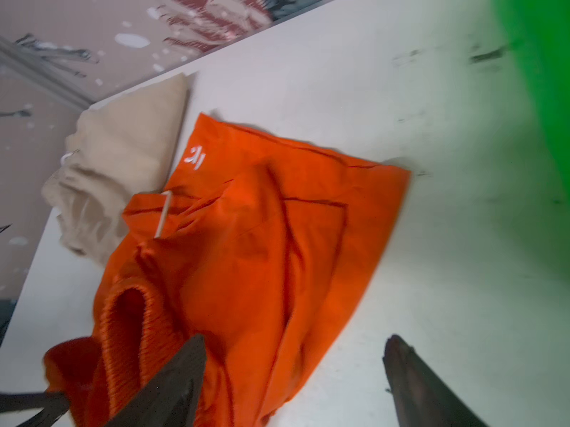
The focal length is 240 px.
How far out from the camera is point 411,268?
0.622ft

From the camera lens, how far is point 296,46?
0.319m

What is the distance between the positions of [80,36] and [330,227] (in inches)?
24.11

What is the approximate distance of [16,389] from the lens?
41.3 cm

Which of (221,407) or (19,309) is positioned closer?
(221,407)

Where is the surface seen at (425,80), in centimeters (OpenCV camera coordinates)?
(13.6, -11.9, 22.2)

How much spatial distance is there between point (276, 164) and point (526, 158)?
0.717 feet

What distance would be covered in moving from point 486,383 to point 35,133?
34.02 inches

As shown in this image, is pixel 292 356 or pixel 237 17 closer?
pixel 292 356

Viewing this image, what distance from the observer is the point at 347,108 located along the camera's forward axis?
0.256 m

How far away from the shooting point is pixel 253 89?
1.110 ft

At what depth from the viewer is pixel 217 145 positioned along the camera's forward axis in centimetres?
33.9

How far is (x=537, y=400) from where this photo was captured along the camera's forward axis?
0.456 ft

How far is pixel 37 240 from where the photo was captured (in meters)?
0.575

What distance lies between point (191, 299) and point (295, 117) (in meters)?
0.216

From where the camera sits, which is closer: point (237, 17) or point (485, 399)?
point (485, 399)

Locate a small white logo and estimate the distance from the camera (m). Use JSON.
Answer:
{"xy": [194, 158], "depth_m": 0.356}

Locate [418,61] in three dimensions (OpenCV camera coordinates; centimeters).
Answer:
(13.3, -14.3, 23.1)
